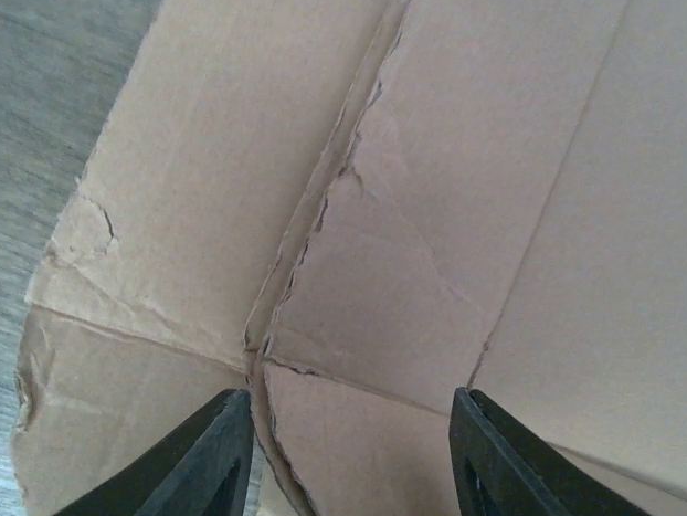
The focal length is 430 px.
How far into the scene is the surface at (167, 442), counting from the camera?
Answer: ~2.7 in
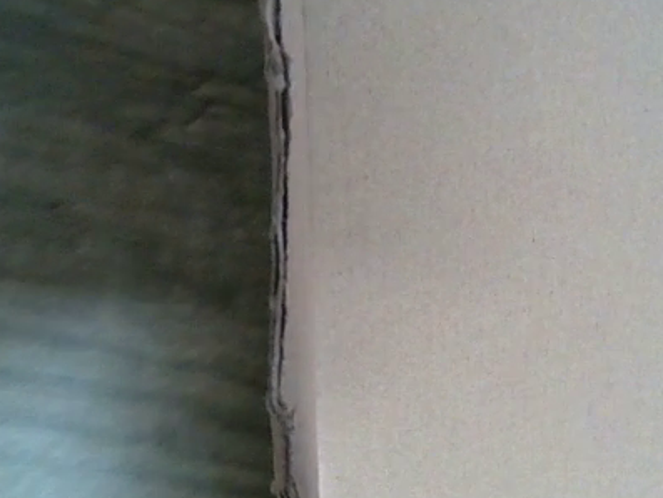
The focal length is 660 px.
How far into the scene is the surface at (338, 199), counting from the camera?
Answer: ~5.9 in
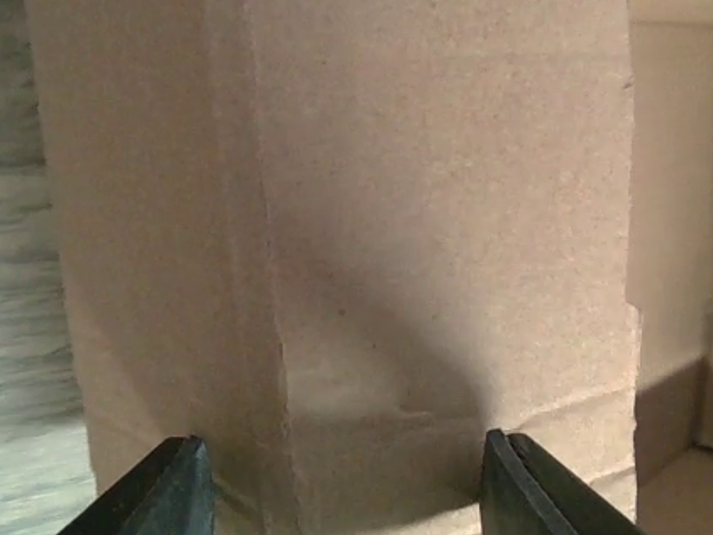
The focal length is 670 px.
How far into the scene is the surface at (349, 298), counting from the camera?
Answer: ~3.2 in
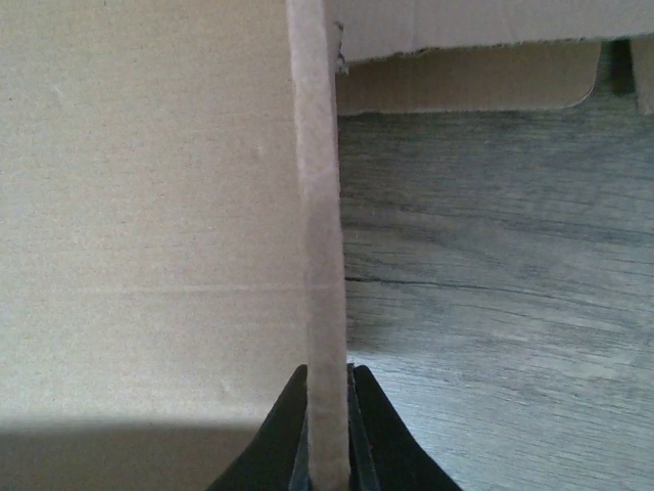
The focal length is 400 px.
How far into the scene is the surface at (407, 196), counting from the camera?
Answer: ~6.8 in
